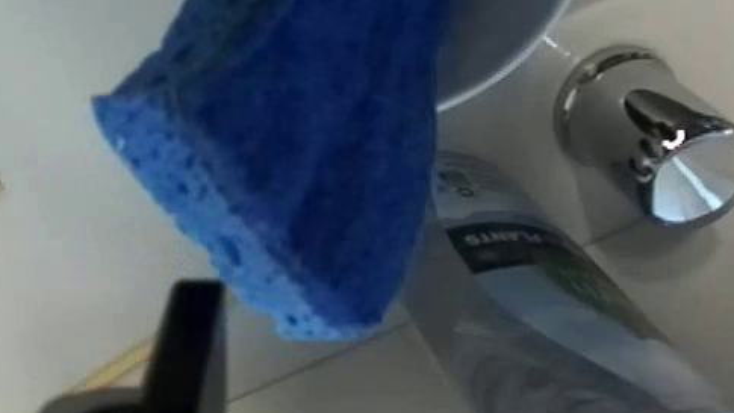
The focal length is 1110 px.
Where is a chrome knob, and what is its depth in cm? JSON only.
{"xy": [637, 126], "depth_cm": 36.2}
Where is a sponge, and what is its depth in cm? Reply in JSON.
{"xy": [267, 123], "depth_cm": 18.1}
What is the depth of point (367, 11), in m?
0.208
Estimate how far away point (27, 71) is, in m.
0.330
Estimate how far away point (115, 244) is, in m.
0.368
